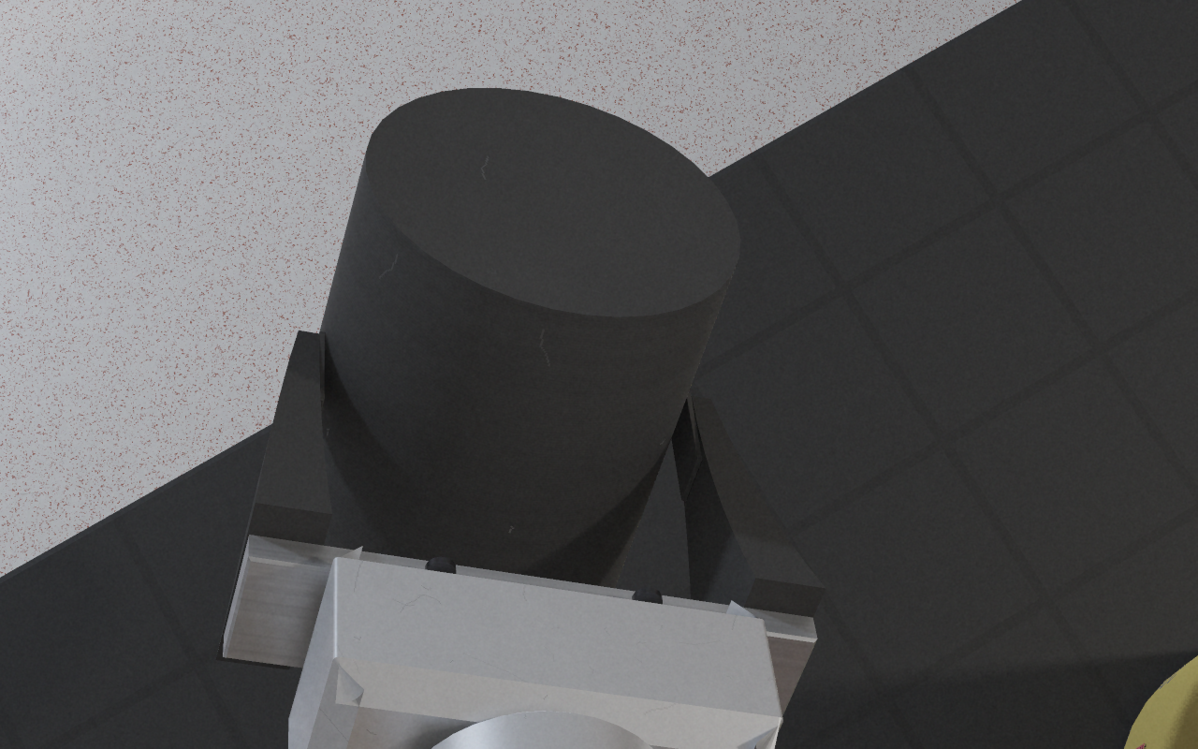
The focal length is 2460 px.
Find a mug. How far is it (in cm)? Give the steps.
Pixel: (515, 331)
Endpoints: (329, 292), (691, 385)
Span in pixels = √((691 - 329)² + (385 - 292)²) = 374 px
Actual span ≈ 6.6 cm
Depth = focal length · actual span / span in pixels = 2460 · 6.6 / 374 = 43.4 cm
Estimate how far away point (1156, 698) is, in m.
0.55
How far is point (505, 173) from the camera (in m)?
0.43
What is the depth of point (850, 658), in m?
0.57
